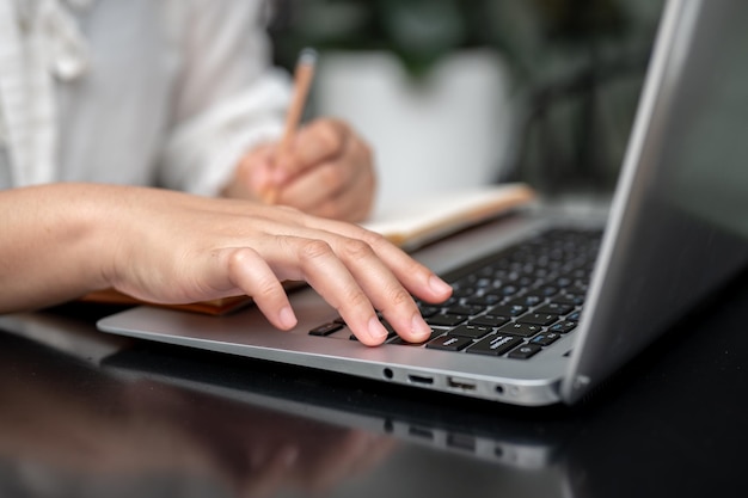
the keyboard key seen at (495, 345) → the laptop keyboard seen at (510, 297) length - 11.2 cm
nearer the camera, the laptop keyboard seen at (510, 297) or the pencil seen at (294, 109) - The laptop keyboard
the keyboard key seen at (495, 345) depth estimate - 71.5 cm
